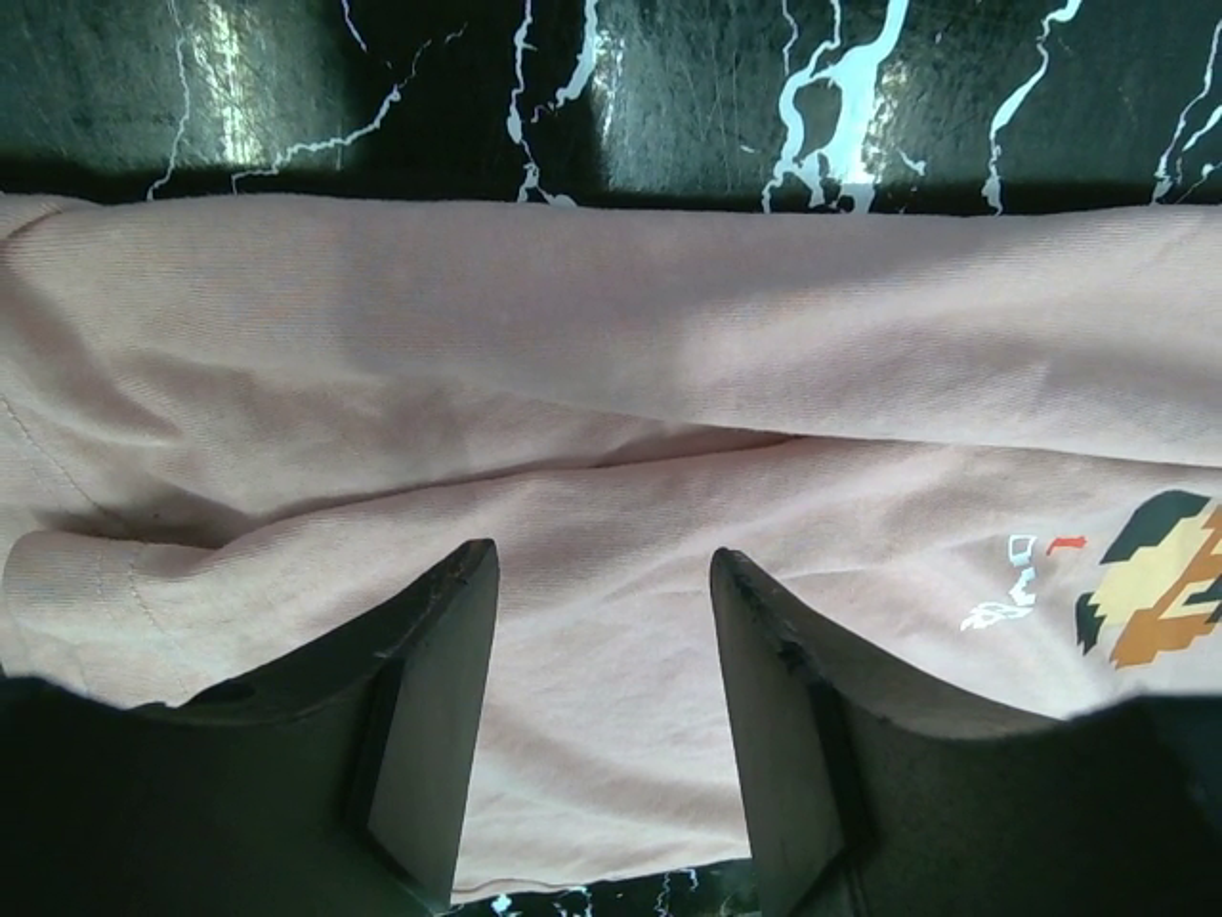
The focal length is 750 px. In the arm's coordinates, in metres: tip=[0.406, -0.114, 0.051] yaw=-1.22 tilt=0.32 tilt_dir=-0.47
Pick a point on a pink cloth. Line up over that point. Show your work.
Pink cloth: at (948, 421)
Spot straight below the gripper: (583, 497)
Gap right in the image ≈ 0.077 m
Gap up in the image ≈ 0.018 m
Image right, in the arm's axes = (cos(yaw), sin(yaw)) = (cos(-1.22), sin(-1.22)) = (0.344, -0.939)
Image up, in the arm's axes = (-sin(yaw), cos(yaw)) = (0.939, 0.344)
Move = gap right × image right + gap up × image up = 0.077 × (0.344, -0.939) + 0.018 × (0.939, 0.344) = (0.043, -0.066) m
Target = tip + move = (0.406, -0.114) + (0.043, -0.066) = (0.449, -0.180) m
Length of the move = √(0.043² + (-0.066)²) = 0.079 m
Lined up before the move (within 0.02 m)? 0.079 ≥ 0.02, so no
